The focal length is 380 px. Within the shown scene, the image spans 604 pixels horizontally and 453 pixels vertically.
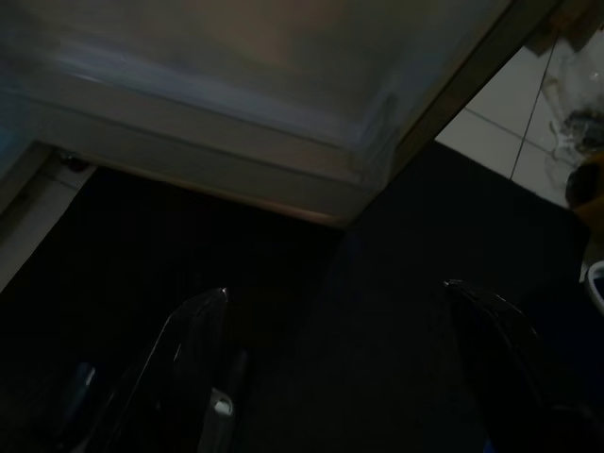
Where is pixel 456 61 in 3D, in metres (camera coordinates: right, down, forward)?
(0.078, -0.081, 0.191)

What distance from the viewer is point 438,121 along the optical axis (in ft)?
0.75

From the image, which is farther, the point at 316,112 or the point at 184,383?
the point at 316,112

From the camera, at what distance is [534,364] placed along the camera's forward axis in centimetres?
6.9

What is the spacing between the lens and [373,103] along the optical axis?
27.3 centimetres

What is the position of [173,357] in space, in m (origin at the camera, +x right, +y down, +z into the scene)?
(-0.025, 0.027, 0.074)

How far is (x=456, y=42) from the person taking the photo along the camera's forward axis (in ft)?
0.62

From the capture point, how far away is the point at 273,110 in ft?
0.96

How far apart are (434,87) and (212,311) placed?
0.590 feet

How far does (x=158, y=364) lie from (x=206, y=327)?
0.02m

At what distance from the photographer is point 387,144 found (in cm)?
26.5

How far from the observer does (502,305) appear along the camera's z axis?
85mm

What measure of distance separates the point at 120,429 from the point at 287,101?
0.26 meters

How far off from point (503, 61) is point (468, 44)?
0.063 ft

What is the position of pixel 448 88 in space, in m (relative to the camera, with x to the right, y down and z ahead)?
(0.079, -0.072, 0.203)

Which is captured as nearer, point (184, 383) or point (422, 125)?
point (184, 383)

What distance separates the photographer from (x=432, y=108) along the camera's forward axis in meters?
0.22

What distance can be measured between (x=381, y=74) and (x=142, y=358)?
0.753 feet

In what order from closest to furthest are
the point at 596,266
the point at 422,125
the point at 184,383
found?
the point at 184,383
the point at 422,125
the point at 596,266

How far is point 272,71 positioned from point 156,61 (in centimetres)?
8.8

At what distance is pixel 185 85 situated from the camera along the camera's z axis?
28.6cm

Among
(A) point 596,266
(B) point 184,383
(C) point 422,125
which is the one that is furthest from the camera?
(A) point 596,266

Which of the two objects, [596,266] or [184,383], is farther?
[596,266]
